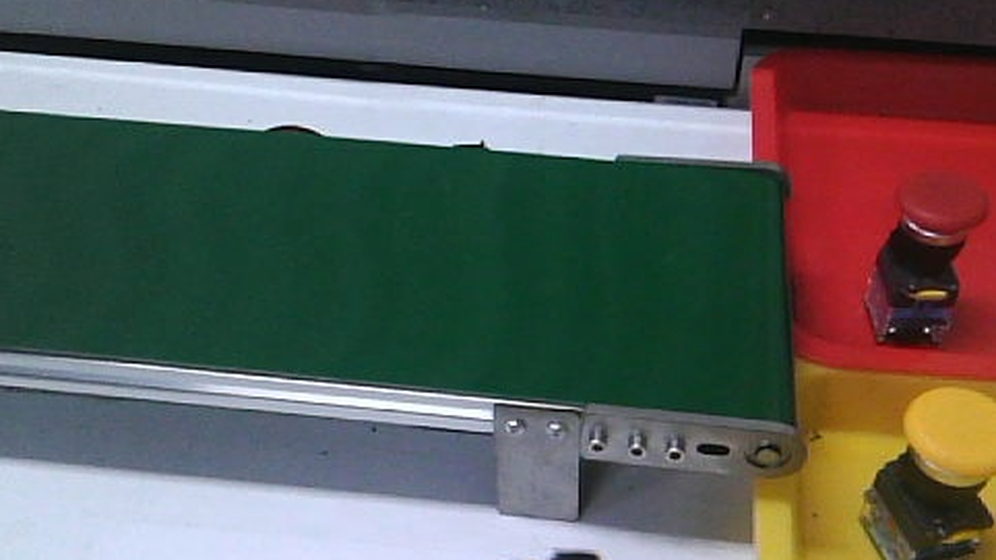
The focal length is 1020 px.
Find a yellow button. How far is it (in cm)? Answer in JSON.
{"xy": [961, 430], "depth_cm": 34.9}
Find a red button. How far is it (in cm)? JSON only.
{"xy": [947, 203], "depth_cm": 43.1}
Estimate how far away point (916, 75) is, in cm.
58.5
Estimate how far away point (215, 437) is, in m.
0.45
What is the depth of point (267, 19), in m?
0.62
